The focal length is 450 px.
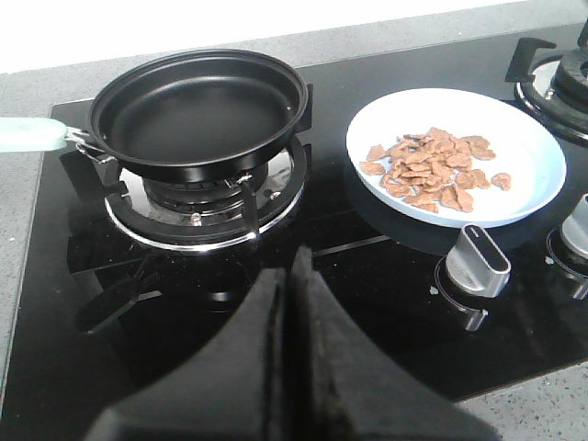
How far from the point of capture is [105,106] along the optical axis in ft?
1.156

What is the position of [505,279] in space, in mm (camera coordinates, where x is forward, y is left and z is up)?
(291, -135, -51)

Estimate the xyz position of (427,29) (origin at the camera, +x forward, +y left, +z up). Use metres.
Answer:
(0.639, -0.187, 0.240)

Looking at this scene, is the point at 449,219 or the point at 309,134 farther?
the point at 309,134

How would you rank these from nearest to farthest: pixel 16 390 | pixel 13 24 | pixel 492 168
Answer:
1. pixel 16 390
2. pixel 492 168
3. pixel 13 24

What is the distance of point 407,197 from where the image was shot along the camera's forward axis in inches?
14.70

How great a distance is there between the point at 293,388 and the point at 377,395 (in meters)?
0.026

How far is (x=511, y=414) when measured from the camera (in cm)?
26.4

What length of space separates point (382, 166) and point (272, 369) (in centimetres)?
34.2

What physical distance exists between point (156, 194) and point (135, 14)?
0.310 m

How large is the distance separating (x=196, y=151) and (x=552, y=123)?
0.355 m

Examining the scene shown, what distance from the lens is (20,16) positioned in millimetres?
529

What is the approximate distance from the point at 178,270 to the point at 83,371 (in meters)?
0.089

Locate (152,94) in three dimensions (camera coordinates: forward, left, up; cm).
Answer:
(39.1, 12.3, 9.2)

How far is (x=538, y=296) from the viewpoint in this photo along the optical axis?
31.7 cm

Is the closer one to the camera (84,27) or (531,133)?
(531,133)

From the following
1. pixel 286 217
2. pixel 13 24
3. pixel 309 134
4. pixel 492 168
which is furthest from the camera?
pixel 13 24

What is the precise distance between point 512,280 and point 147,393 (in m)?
0.319

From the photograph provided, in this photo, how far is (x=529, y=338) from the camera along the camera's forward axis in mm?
294

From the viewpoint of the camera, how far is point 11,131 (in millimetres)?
278

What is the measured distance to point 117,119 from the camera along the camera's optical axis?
359 mm

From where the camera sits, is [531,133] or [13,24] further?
[13,24]

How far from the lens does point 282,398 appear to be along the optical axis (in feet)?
0.255
